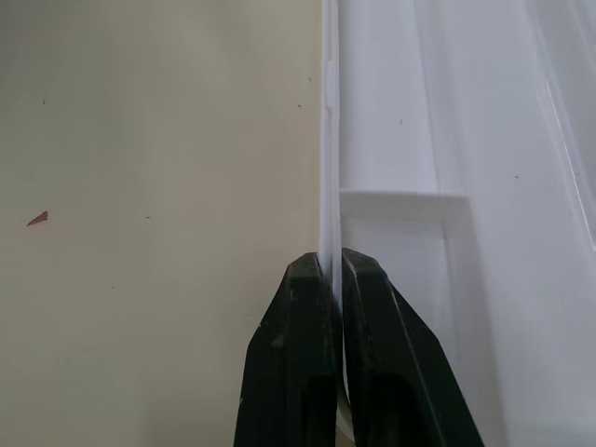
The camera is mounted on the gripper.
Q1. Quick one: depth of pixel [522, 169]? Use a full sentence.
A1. Pixel [522, 169] is at a depth of 12.2 cm.

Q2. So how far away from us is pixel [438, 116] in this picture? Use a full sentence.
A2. Relative to the camera, pixel [438, 116] sits at a depth of 13.2 cm.

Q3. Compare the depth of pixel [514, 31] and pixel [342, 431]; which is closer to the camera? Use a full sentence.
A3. Of pixel [514, 31] and pixel [342, 431], the lower depth value goes to pixel [342, 431].

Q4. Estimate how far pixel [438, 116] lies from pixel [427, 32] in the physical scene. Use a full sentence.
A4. The real-world distance between pixel [427, 32] and pixel [438, 116] is approximately 4.1 cm.

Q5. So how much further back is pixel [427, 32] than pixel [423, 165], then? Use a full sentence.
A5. The depth gap between pixel [423, 165] and the farther pixel [427, 32] is 2.1 cm.

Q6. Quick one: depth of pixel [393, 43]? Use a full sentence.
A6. In camera coordinates, pixel [393, 43] has a depth of 14.2 cm.

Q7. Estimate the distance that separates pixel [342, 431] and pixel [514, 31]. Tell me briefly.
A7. Straight-line distance, pixel [342, 431] to pixel [514, 31]: 15.8 cm.

